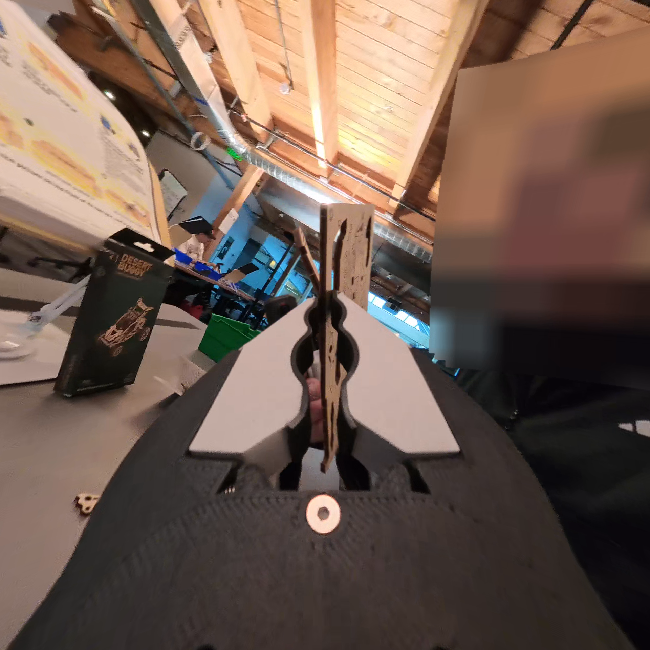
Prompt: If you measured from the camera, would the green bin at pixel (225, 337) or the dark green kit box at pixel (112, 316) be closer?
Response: Pretty sure it's the dark green kit box.

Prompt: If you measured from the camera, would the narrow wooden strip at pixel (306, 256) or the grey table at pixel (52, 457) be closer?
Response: Pretty sure it's the narrow wooden strip.

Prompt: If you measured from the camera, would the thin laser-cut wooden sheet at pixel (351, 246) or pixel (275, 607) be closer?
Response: Pretty sure it's pixel (275, 607).

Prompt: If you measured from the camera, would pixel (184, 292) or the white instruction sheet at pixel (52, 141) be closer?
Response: Pretty sure it's the white instruction sheet at pixel (52, 141).

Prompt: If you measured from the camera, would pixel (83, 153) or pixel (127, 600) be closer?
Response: Pretty sure it's pixel (127, 600).

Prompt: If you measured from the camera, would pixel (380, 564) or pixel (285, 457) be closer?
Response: Pretty sure it's pixel (380, 564).

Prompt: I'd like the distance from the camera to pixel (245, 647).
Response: Close to 3.6 centimeters.

